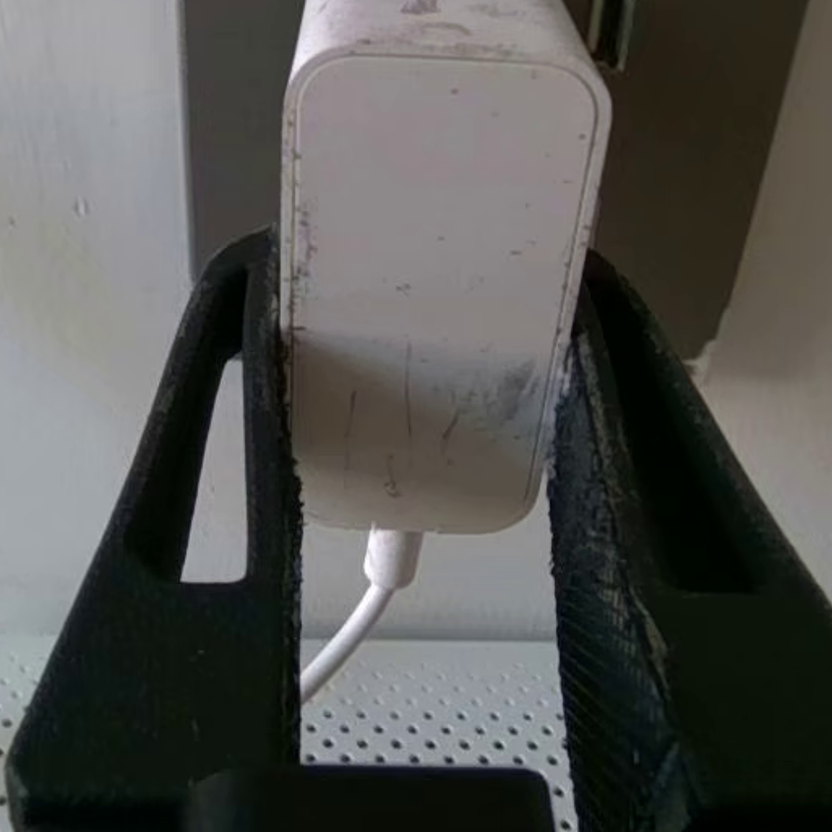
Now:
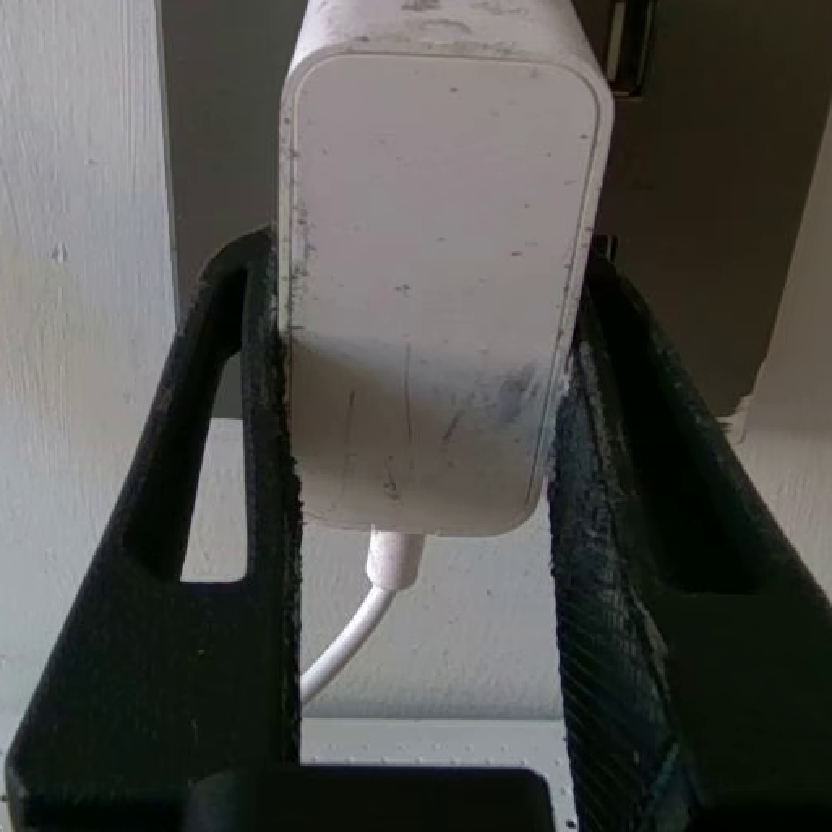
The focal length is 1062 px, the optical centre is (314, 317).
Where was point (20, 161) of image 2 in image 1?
[45, 121]
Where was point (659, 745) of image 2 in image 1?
on the gripper
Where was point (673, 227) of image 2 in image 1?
[646, 188]
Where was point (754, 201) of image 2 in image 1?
[720, 164]
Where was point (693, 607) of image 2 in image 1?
on the gripper
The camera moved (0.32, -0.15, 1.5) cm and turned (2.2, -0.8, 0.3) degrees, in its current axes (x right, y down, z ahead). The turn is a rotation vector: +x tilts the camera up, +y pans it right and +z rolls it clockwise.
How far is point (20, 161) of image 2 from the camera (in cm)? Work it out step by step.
Match in image 1: (45, 121)
Lens distortion: small
With the camera's turn undone = (45, 121) rotated by (-2.2, 0.8, -0.3) degrees = (61, 165)
Disparity in x = 61 − 20 = 41 px
Pixels from centre = 61 − 314 = -253 px
Depth = (focal length × move right − pixels from centre × move ahead) ÷ disparity = (1062 × 0.32 − (-253) × 1.5) ÷ 41 = (339.84 − (-379.5)) ÷ 41 = 719.34 ÷ 41 = 17.5 cm
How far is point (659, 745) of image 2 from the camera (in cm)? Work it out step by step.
Match in image 1: it moves with the camera, so can't triangulate
Depth by eye ≈ 7.1 cm
